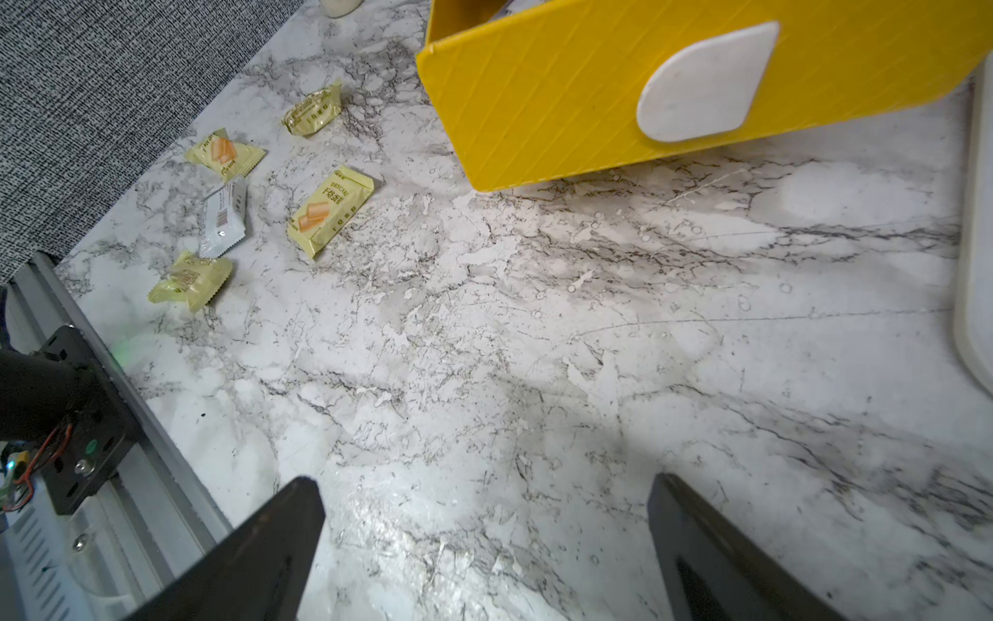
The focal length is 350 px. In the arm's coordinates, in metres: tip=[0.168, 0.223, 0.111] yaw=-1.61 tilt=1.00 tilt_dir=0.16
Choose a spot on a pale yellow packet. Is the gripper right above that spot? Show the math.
Pale yellow packet: at (346, 188)
Spot straight below the gripper: (542, 504)
Offset right in the image ≈ -0.159 m
Offset up in the image ≈ 0.235 m
Image right, in the arm's axes = (cos(yaw), sin(yaw)) = (cos(-1.61), sin(-1.61)) = (-0.039, -0.999)
Image up, in the arm's axes = (-sin(yaw), cos(yaw)) = (0.999, -0.039)
Move = offset right · image right + offset up · image up = -0.159 · (-0.039, -0.999) + 0.235 · (0.999, -0.039) = (0.241, 0.150) m
Target = tip + move = (0.168, 0.223) + (0.241, 0.150) = (0.409, 0.373) m
Length of the move = √(0.241² + 0.150²) = 0.284 m
Lined up (within 0.02 m)? 0.284 ≥ 0.02, so no
